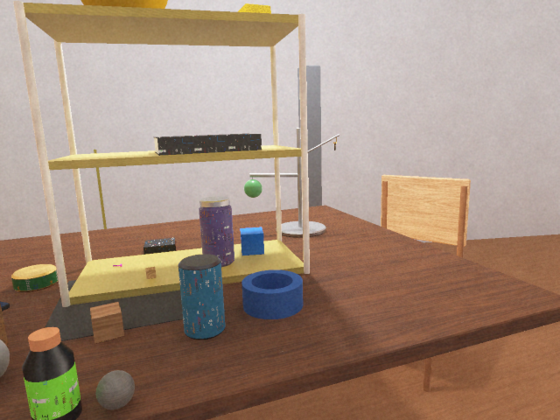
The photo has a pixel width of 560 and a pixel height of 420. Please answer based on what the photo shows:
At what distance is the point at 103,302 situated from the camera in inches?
29.61

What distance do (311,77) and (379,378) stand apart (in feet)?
4.653

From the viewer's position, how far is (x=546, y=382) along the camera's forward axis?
165.9 cm

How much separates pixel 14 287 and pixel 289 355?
0.632 m

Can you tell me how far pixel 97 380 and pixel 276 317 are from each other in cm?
28.3

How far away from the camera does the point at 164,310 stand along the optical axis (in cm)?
71.0

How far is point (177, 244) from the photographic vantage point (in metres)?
1.123

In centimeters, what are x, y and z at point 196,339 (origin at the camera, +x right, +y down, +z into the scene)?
(-13.0, 20.1, 60.3)

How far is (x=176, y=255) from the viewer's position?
3.176 ft

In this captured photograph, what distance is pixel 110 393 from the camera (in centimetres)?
44.3

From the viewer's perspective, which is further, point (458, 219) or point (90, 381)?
point (458, 219)

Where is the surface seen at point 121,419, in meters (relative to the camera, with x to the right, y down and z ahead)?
(-0.182, 0.240, 0.444)

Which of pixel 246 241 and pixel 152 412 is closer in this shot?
pixel 152 412

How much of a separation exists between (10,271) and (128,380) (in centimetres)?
68.2

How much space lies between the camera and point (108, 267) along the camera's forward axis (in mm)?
902

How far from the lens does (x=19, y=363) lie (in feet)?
1.839

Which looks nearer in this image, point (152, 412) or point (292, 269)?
point (152, 412)
